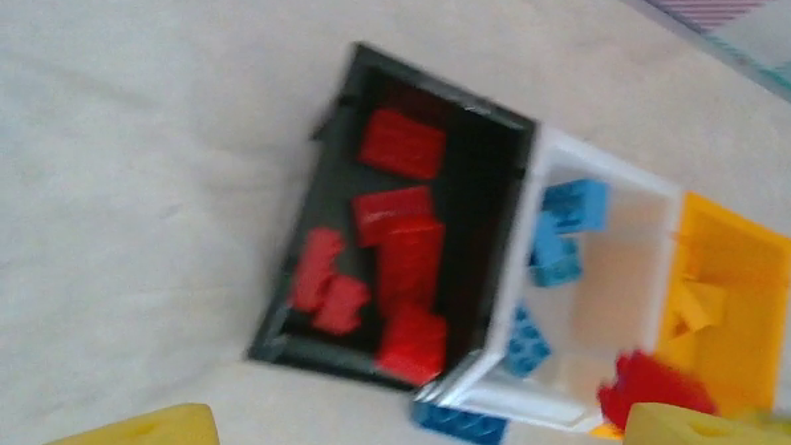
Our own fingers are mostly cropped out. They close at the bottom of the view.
The distance separating the white bin at 617,299 from the fingertips is 31.0 cm.
The black bin at 491,206 is located 24.1 cm from the end effector's fingertips.
